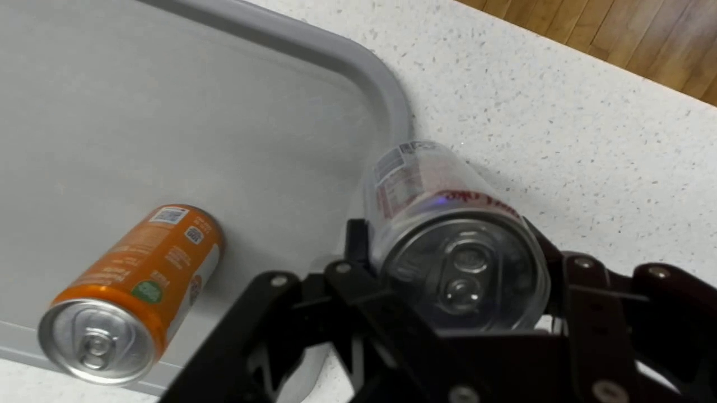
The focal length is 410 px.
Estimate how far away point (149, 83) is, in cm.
24.9
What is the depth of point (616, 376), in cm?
7.2
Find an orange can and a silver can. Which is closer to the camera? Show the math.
Orange can: at (110, 322), depth ~ 19.0 cm
Silver can: at (456, 255), depth ~ 13.2 cm
Comparison: 13.2 < 19.0
Answer: silver can
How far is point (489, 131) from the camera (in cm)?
26.1
